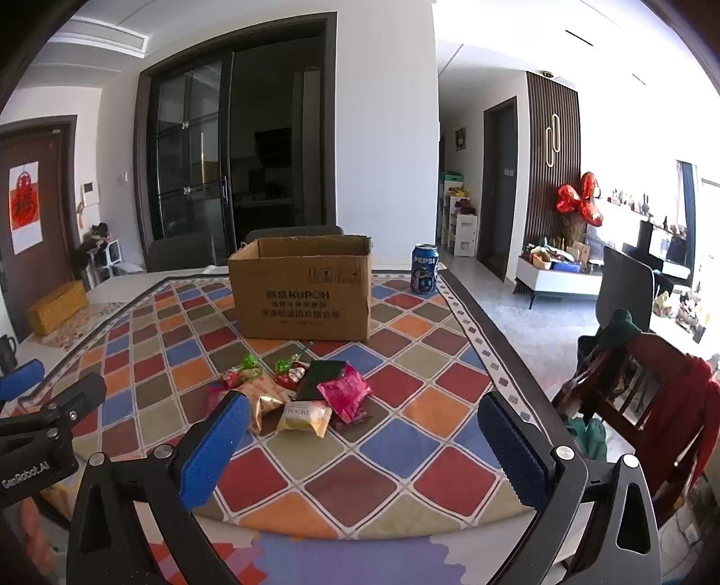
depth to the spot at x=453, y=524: 0.18 metres
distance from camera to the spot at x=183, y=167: 1.47 metres
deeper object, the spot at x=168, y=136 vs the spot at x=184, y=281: the spot at x=168, y=136
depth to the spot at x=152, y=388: 0.33 metres
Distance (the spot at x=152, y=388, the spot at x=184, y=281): 0.55 metres
